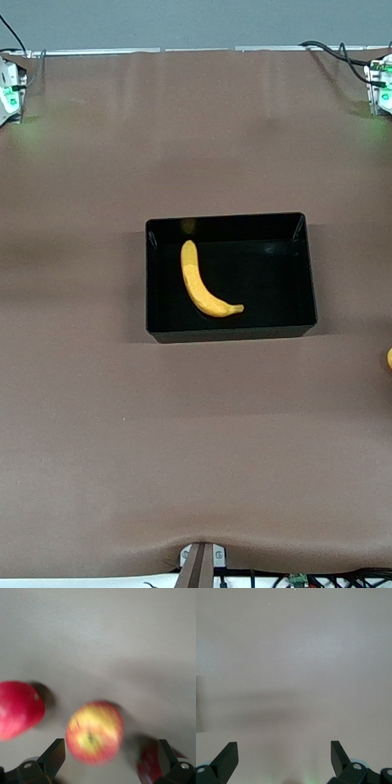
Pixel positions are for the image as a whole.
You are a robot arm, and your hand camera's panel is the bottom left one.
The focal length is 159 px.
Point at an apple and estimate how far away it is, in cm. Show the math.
Location: (94, 732)
Edges: (65, 732), (122, 732)
Apparent size = 122 - 65 = 57 px
Physical size ≈ 6.9 cm
Distance = focal length × physical size / apparent size = 159 × 6.9 / 57 = 19.2 cm
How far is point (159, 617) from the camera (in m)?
0.210
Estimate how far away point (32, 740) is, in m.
0.268
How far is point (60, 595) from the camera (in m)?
0.220
